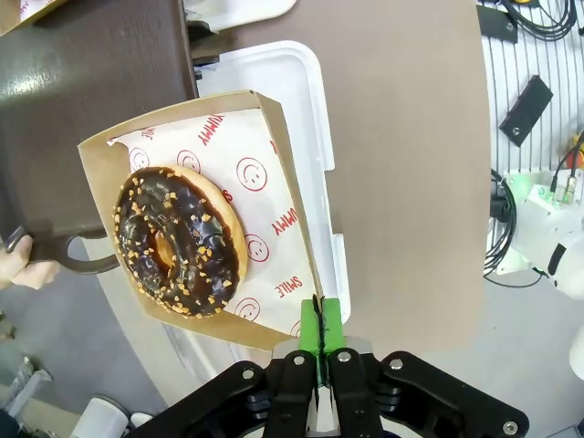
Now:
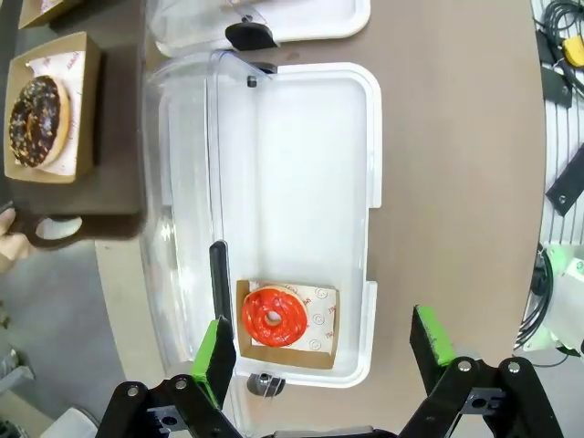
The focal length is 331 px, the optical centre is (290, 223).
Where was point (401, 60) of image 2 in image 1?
[335, 28]
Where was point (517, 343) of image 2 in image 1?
[489, 268]
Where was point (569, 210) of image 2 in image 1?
[525, 139]
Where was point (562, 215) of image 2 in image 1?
[518, 145]
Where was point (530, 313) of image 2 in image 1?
[498, 238]
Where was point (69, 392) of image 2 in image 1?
[89, 383]
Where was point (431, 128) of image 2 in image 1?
[372, 88]
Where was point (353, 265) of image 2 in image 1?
[319, 222]
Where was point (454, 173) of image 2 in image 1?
[400, 126]
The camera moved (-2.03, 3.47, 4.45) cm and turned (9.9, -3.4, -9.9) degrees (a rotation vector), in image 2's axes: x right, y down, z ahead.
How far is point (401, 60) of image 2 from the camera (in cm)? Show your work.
In image 1: (335, 28)
Lens distortion: too large to triangulate
Estimated depth ≈ 37.5 cm
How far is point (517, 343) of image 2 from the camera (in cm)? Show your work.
In image 1: (489, 268)
Lens distortion: too large to triangulate
Estimated depth ≈ 51.8 cm
